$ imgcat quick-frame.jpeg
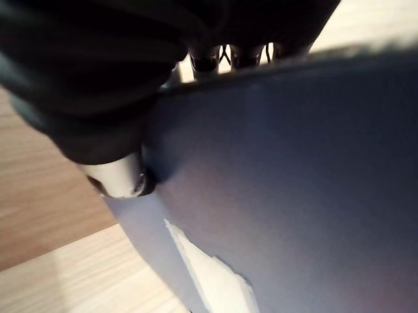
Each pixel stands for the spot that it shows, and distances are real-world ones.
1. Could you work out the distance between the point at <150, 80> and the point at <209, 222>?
6.3 centimeters.
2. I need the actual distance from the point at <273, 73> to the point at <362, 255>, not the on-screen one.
4.8 centimeters.
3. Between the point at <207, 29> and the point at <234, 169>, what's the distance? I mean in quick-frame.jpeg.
4.1 centimeters.
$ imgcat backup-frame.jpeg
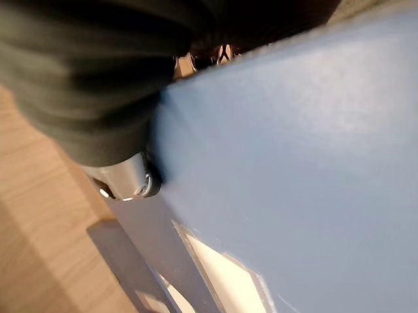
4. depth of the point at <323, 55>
3.5 centimeters.
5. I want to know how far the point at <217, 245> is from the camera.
10.1 centimeters.
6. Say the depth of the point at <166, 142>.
8.1 centimeters.
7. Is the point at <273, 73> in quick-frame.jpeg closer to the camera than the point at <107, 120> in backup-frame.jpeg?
Yes.
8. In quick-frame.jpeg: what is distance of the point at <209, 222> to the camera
9.3 centimeters.
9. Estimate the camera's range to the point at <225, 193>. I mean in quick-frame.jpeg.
7.4 centimeters.
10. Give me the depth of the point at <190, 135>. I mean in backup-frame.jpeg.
7.0 centimeters.
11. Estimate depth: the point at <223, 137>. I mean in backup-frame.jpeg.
6.1 centimeters.
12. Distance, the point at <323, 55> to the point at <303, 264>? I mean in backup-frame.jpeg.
6.1 centimeters.
